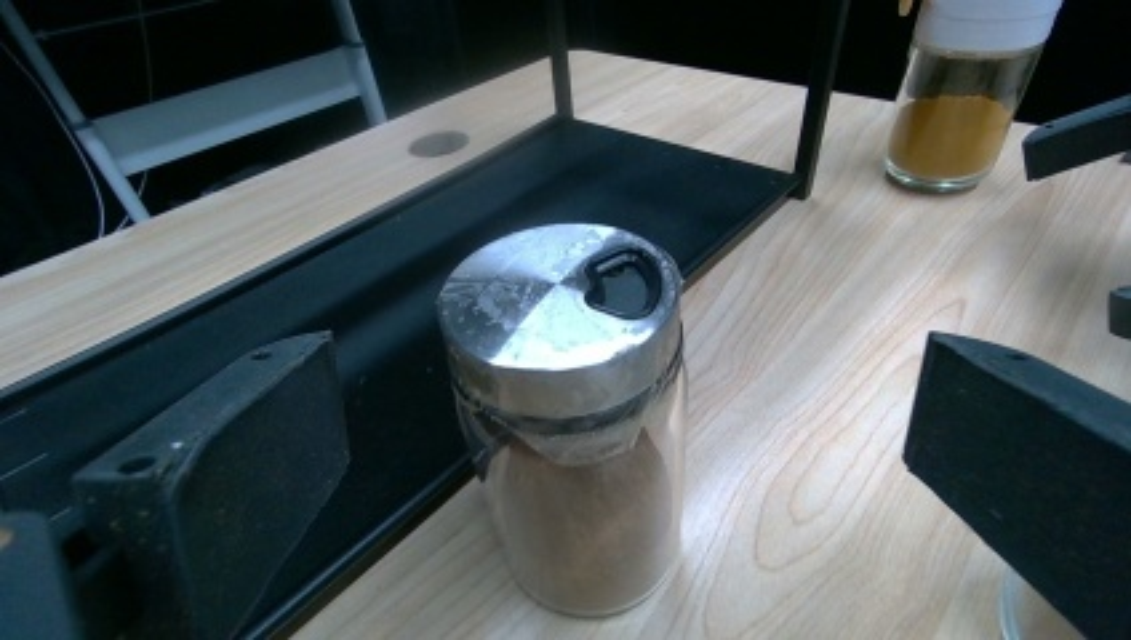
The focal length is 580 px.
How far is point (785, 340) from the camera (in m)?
0.230
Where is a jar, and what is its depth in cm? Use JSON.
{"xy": [558, 300], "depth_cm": 10.8}
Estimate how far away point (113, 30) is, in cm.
145.2
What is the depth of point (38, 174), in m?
1.594
